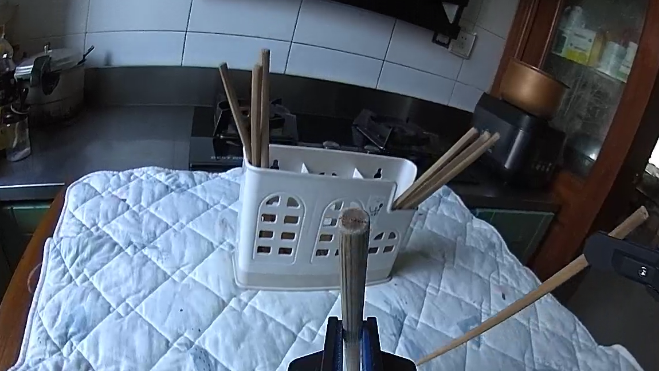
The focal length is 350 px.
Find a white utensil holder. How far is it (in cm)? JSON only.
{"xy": [294, 202], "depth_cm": 32.8}
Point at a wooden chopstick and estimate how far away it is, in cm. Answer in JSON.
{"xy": [246, 151], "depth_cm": 29.7}
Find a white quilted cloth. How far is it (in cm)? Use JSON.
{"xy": [141, 329], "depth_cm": 28.5}
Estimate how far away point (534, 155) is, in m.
0.969
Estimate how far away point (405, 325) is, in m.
0.390
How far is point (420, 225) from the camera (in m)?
0.595
